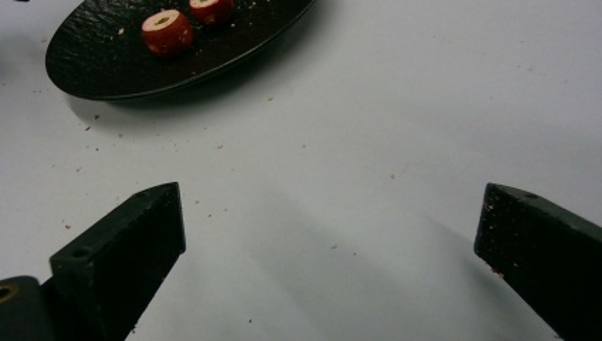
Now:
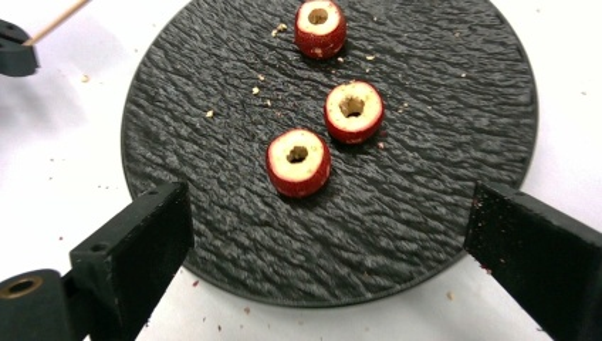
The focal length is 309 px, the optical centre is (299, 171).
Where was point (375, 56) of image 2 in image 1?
out of view
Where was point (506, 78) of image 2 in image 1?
out of view
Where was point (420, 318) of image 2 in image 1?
[246, 114]
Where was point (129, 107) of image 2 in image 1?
[61, 28]
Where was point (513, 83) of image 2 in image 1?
out of view
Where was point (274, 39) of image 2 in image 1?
out of view
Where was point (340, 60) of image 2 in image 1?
out of view
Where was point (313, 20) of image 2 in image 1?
out of view
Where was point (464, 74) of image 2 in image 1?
out of view
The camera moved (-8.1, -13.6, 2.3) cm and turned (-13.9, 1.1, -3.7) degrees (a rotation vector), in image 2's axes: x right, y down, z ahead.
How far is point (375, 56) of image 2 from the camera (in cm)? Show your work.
Match in image 1: out of view, so can't triangulate
Depth ≈ 17.2 cm
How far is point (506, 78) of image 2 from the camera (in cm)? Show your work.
Match in image 1: out of view, so can't triangulate
Depth ≈ 14.3 cm
